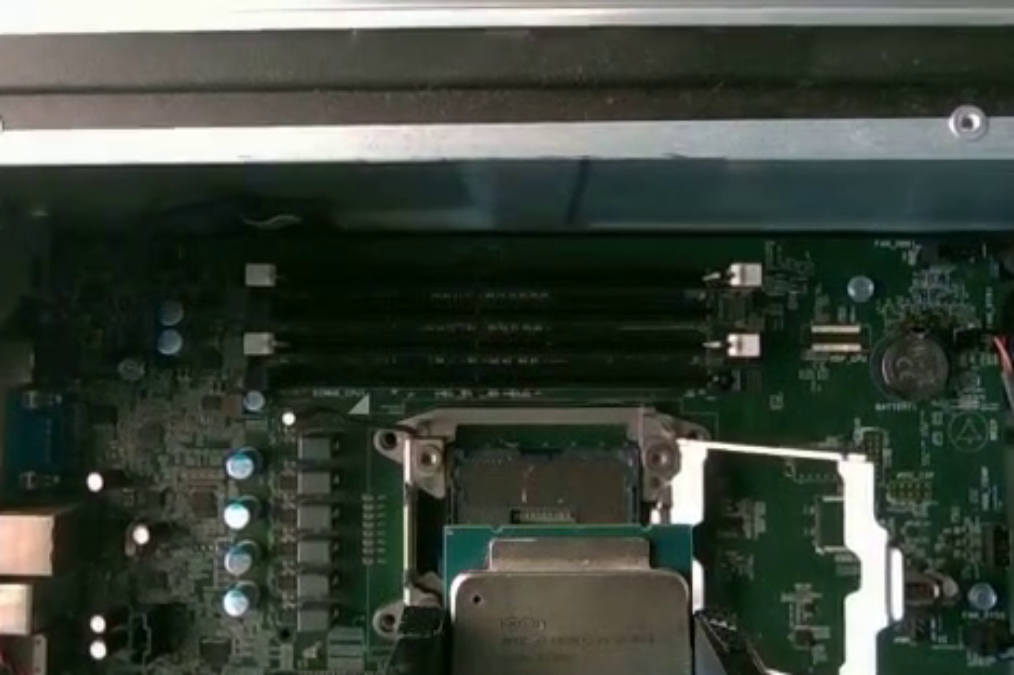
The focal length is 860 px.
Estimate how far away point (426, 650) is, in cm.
13.2
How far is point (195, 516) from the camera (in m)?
0.264
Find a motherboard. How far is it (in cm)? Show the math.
Pixel: (288, 417)
Edge pixels: (6, 478), (1001, 489)
Size in pixels = sqrt((1001 - 6)**2 + (489 - 478)**2) = 995 px
True size ~ 30.3 cm
Depth = focal length * true size / size in pixels = 860 * 30.3 / 995 = 26.2 cm
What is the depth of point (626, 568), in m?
0.146
